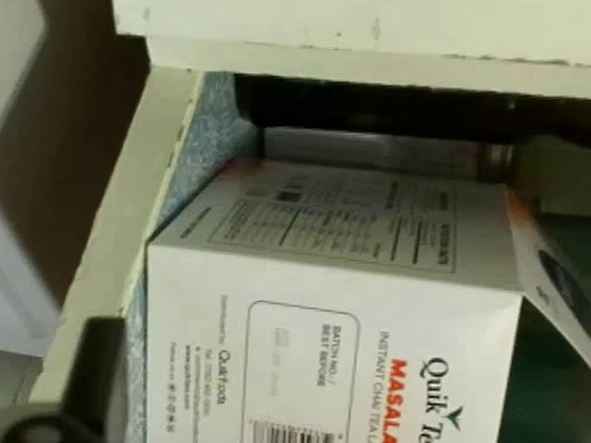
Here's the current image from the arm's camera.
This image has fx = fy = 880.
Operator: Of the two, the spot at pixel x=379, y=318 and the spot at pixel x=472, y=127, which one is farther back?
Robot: spot at pixel x=472, y=127
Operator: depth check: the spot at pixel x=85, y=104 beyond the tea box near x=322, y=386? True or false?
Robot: True.
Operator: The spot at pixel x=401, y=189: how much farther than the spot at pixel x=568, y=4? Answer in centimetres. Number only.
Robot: 10.1
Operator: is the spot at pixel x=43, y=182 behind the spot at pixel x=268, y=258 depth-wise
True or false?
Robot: True.
